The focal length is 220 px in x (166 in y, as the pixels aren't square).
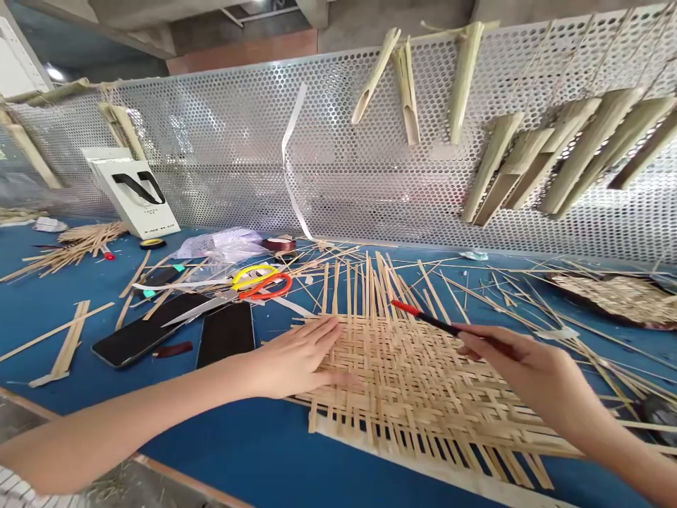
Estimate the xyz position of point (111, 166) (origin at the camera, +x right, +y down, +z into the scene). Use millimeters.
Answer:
(-562, -292, 458)

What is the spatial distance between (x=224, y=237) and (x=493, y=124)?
0.61 meters

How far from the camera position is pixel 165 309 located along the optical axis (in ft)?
1.10

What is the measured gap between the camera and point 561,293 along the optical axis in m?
0.49

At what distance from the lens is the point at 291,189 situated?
0.58 m

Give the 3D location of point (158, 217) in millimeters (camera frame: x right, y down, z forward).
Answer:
(-557, -153, 599)

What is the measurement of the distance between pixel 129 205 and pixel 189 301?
46.3 centimetres

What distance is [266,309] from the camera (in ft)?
1.21

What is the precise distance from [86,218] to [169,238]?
69.3 centimetres

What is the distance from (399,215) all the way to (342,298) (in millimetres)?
407

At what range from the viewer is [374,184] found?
65.7 cm

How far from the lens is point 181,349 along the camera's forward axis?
28.0 centimetres

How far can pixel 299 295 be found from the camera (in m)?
0.41

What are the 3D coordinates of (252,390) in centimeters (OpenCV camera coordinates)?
(-8.5, 17.9, 20.8)

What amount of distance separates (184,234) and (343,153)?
24.03 inches

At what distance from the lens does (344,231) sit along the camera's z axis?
0.67 m

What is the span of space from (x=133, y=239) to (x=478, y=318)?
94.2 centimetres

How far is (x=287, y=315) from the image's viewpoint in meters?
0.36
